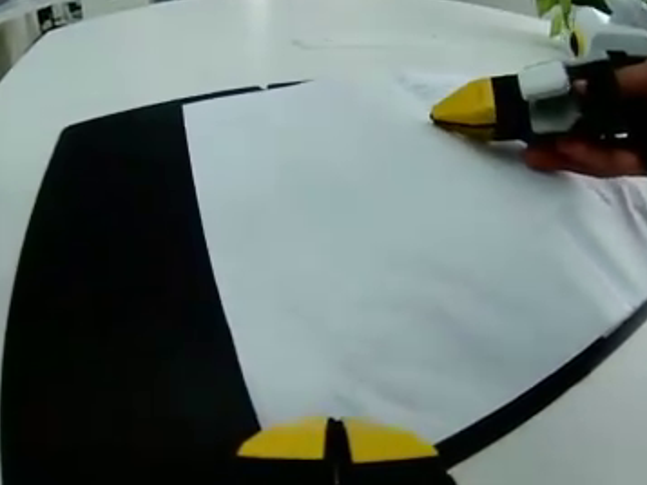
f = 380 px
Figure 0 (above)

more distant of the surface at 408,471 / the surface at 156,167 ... surface at 156,167
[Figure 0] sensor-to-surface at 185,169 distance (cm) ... 22.5
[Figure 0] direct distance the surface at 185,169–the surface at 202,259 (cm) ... 8.1
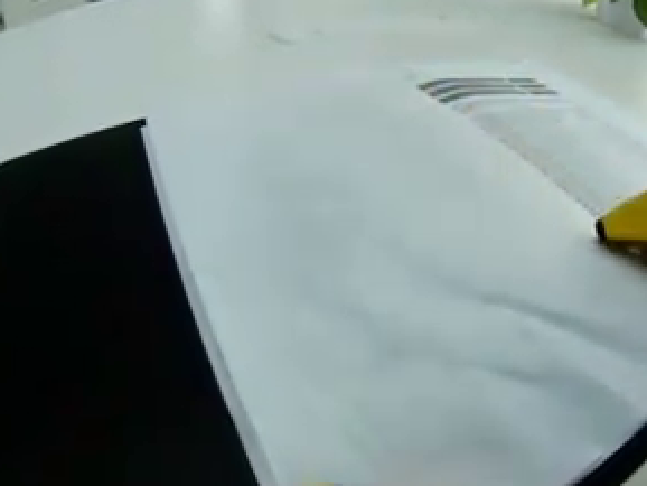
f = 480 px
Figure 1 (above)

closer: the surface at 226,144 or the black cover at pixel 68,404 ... black cover at pixel 68,404
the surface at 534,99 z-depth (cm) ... 32.6
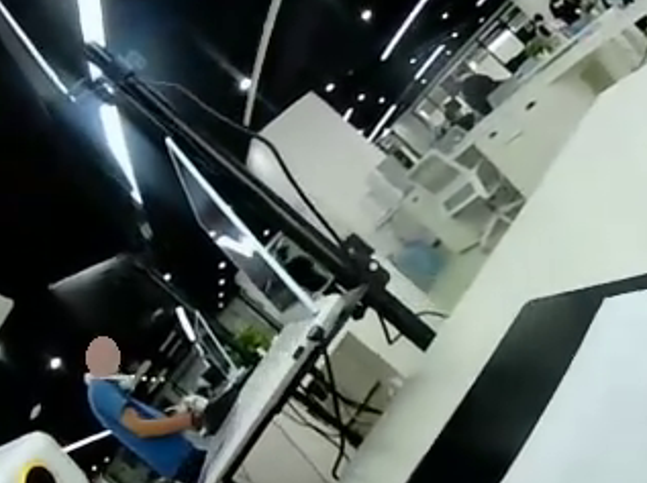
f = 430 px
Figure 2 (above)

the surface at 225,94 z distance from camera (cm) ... 409.5
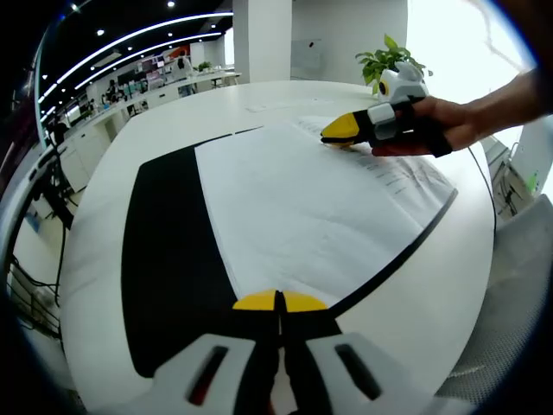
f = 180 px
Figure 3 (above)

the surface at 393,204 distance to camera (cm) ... 17.5
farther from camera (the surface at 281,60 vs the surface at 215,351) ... surface at 281,60
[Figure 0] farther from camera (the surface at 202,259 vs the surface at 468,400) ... surface at 202,259
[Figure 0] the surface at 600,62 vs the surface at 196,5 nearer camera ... surface at 600,62
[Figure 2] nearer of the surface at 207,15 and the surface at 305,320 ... surface at 305,320
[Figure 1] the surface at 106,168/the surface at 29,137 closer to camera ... surface at 106,168
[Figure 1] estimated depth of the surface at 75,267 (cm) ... 18.9
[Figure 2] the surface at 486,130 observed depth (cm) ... 272.4
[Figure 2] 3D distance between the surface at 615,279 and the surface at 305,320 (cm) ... 31.8
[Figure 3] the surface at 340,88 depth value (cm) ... 81.8
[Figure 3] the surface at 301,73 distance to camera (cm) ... 275.9
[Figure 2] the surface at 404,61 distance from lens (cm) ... 530.9
